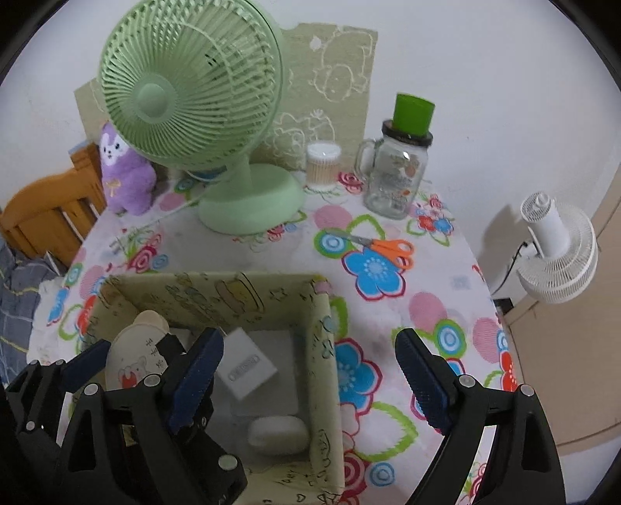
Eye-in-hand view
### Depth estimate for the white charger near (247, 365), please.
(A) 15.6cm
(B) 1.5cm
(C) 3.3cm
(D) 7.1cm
(A) 15.6cm

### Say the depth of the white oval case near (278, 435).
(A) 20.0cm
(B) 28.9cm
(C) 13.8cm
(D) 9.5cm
(C) 13.8cm

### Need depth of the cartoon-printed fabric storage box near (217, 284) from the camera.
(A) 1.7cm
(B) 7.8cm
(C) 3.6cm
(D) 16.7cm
(D) 16.7cm

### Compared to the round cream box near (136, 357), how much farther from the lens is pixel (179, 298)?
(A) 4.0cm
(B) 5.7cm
(B) 5.7cm

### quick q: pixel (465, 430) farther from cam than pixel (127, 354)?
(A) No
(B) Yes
(A) No

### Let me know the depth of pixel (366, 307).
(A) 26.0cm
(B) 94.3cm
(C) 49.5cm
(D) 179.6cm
(A) 26.0cm

